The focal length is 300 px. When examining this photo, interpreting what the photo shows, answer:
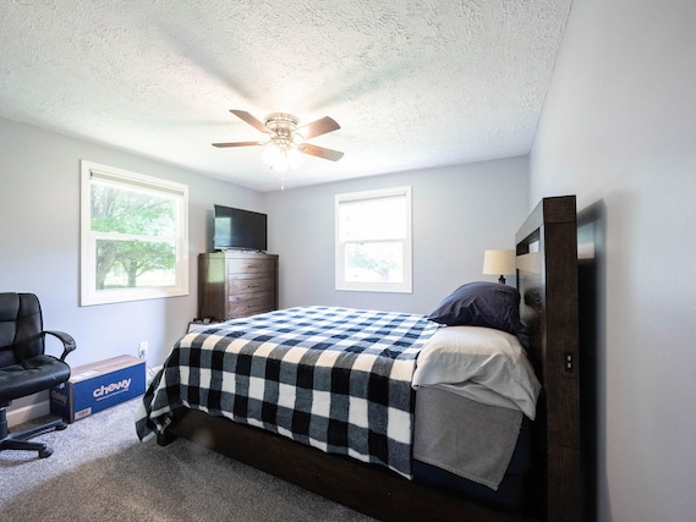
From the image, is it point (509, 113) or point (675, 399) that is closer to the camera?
point (675, 399)

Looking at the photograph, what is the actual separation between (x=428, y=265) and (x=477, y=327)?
2076mm

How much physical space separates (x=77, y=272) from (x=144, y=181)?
1.12m

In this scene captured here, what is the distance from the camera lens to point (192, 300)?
3684mm

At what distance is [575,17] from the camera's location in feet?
4.37

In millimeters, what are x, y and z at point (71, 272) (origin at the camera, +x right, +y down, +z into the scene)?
(-2492, 100, 2643)

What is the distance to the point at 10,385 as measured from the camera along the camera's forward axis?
1.75 m

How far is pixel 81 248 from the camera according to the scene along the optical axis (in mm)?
2701

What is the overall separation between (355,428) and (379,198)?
10.0 feet

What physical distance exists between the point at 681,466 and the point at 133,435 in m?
2.82

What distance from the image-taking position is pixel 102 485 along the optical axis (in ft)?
5.35

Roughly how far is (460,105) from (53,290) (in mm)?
3656

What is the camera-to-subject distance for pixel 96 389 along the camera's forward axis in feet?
8.00

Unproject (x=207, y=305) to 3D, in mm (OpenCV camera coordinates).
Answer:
(-1744, 545, 3678)

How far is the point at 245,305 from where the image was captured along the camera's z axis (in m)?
3.87

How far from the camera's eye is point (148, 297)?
10.6 ft

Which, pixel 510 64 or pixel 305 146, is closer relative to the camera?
pixel 510 64

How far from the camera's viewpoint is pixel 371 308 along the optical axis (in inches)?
155

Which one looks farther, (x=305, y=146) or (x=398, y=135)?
(x=398, y=135)

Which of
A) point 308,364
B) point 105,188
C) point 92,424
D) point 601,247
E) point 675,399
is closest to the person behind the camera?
point 675,399

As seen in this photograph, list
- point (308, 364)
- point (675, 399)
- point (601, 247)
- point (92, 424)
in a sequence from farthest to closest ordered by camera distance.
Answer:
1. point (92, 424)
2. point (308, 364)
3. point (601, 247)
4. point (675, 399)

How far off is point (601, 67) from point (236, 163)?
316 cm

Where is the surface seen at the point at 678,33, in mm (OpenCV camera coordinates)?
(671, -463, 631)
